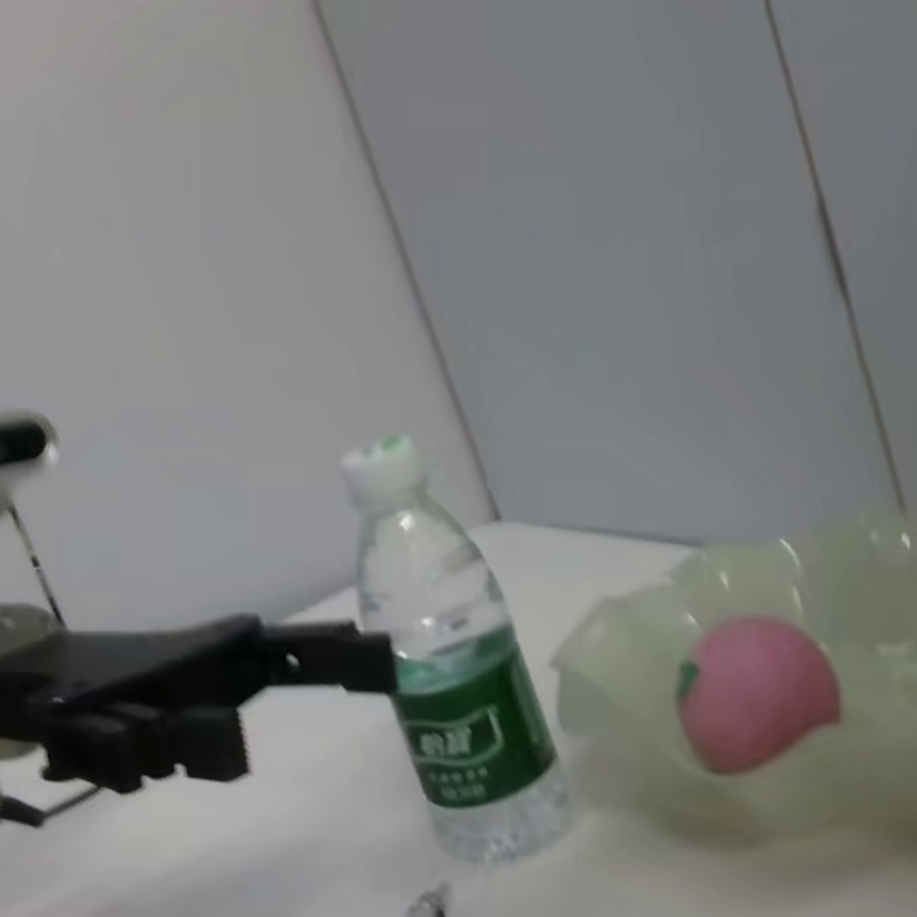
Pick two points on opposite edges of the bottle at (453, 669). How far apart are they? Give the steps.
Real size: about 17.7 cm
Edges: (376, 446), (518, 856)
Apparent size = sqrt((518 - 376)^2 + (856 - 446)^2) = 434 px
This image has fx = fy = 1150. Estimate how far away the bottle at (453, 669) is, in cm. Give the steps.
Distance = focal length * real size / apparent size = 1150 * 17.7 / 434 = 46.9 cm
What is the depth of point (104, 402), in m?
0.870
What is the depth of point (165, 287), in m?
0.878
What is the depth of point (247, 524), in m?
0.915
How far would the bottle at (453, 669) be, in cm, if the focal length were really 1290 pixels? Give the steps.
Distance = focal length * real size / apparent size = 1290 * 17.7 / 434 = 52.6 cm
